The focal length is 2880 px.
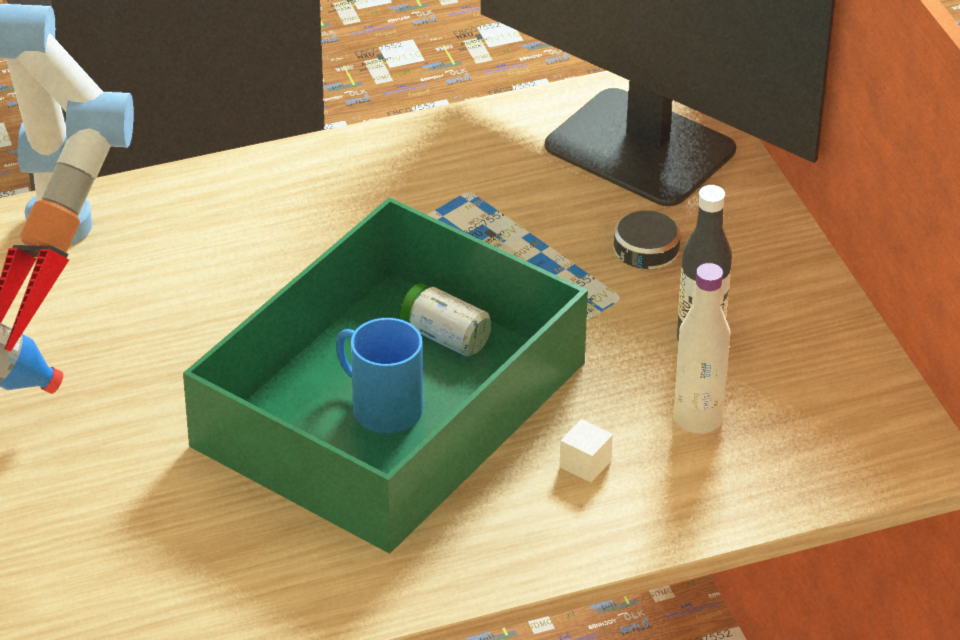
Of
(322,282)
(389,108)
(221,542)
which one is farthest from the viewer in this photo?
(389,108)

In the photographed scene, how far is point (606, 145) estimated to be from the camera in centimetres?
385.8

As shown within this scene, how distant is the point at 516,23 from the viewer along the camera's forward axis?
387.9cm

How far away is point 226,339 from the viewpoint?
11.155 ft

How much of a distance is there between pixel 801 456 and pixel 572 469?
0.28m

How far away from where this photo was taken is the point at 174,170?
3827mm

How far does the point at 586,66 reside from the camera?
18.006 ft

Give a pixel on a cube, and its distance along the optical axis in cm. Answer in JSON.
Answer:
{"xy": [586, 450], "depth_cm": 337.3}

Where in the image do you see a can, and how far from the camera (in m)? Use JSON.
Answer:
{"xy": [647, 240], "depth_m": 3.673}

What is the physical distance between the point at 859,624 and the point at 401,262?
83.6 cm

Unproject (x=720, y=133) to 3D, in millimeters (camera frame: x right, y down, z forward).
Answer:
(324, -251, 3879)

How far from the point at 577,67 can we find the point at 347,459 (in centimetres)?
234.6

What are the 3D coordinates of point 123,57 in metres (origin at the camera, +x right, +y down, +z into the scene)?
(-0.556, -0.409, 4.490)

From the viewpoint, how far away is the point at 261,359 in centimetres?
348.4

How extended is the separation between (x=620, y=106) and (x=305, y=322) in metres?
0.63

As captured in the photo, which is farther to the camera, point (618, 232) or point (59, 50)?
point (618, 232)

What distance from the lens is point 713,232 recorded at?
3456 mm

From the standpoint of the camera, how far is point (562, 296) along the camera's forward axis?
3.50m

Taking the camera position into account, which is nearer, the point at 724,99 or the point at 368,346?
the point at 368,346
